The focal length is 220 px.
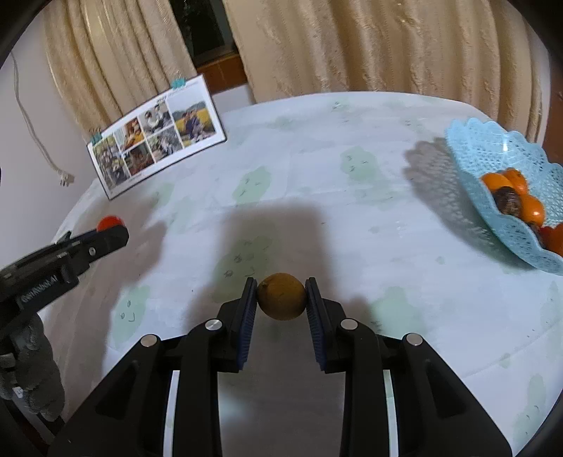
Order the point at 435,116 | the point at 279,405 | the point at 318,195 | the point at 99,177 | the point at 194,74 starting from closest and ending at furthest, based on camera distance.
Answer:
the point at 279,405 → the point at 318,195 → the point at 435,116 → the point at 99,177 → the point at 194,74

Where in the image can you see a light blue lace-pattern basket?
(468,155)

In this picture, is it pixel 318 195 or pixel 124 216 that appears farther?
pixel 124 216

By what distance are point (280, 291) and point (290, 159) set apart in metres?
0.19

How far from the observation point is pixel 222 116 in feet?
1.37

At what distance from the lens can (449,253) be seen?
0.12 metres

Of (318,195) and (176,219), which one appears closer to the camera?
(318,195)

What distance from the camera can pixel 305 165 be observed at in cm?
24.3

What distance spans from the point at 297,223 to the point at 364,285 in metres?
0.08

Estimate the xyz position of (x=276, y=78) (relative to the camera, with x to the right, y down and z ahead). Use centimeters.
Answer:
(-0.8, -46.9, 54.7)

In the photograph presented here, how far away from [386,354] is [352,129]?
30.1cm

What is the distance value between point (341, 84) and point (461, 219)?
631 mm

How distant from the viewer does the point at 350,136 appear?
0.883 ft

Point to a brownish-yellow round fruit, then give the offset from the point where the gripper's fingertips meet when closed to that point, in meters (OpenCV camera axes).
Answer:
(282, 296), offset (0.000, -0.003, -0.024)

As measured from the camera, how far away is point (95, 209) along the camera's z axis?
0.37m

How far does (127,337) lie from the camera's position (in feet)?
0.47

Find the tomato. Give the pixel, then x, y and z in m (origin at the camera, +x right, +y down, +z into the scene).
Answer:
(110, 221), at (-0.137, -0.007, 0.137)

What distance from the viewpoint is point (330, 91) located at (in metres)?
0.50

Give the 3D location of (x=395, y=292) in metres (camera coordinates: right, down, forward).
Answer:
(0.076, 0.040, 0.122)

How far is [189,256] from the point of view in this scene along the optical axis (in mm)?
190
